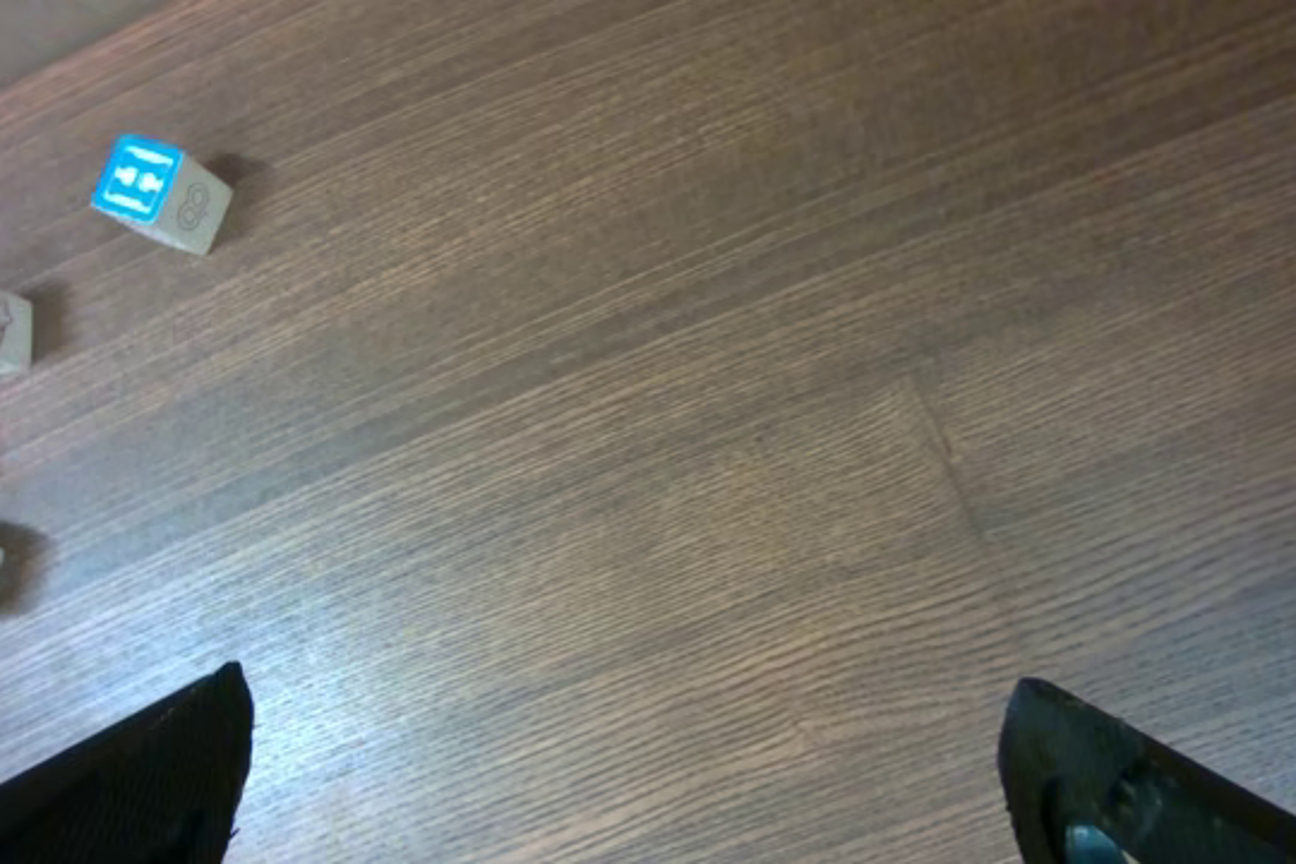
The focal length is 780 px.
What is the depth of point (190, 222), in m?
0.301
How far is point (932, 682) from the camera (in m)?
0.241
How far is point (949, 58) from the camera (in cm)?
28.3
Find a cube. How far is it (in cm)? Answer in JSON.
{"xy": [162, 193], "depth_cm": 28.5}
